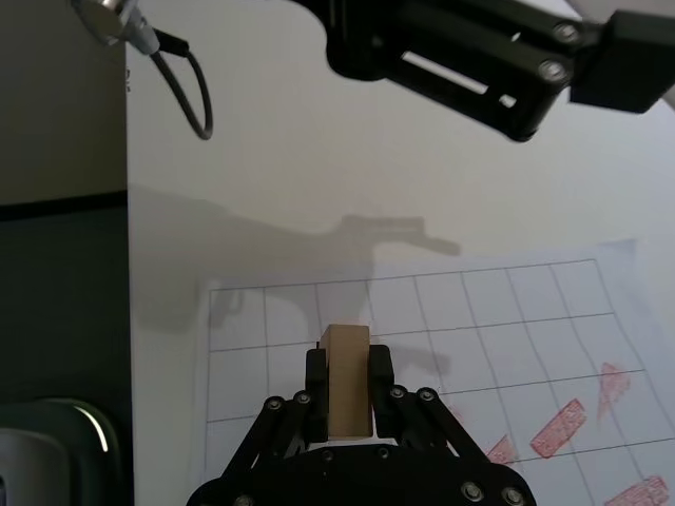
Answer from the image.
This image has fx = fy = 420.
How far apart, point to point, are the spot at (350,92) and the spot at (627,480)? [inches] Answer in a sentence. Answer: Between the spot at (350,92) and the spot at (627,480), the distance is 13.1 inches.
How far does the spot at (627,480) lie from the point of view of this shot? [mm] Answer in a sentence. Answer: The spot at (627,480) sits 215 millimeters from the camera.
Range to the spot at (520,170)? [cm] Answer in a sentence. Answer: The camera is separated from the spot at (520,170) by 32.1 centimeters.
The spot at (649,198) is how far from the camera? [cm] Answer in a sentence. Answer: Relative to the camera, the spot at (649,198) sits at a depth of 30.6 centimeters.
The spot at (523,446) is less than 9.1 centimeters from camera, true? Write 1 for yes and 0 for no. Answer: 0
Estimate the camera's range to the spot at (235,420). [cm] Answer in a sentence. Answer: From the lens, the spot at (235,420) is about 22.1 centimeters away.
